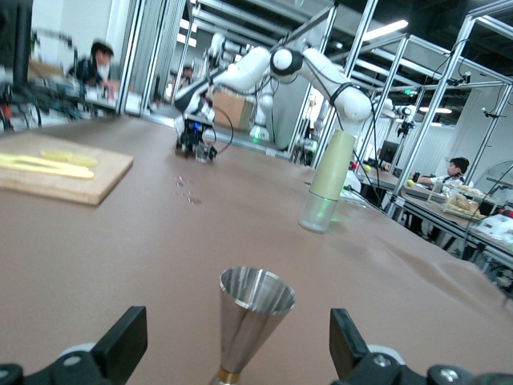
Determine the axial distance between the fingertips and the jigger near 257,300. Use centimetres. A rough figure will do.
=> about 3 cm
